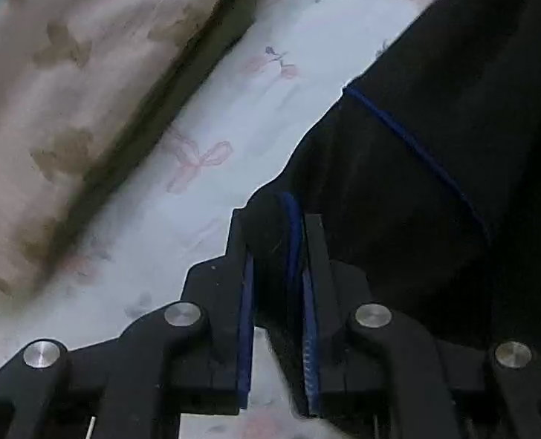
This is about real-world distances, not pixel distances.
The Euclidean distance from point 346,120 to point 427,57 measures four centimetres.
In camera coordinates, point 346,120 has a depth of sixteen centimetres.
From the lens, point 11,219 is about twenty-seven centimetres away.
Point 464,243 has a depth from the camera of fifteen centimetres.
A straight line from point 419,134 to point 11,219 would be twenty-six centimetres long.
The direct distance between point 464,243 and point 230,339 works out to eleven centimetres.
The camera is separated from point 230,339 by eight centimetres.
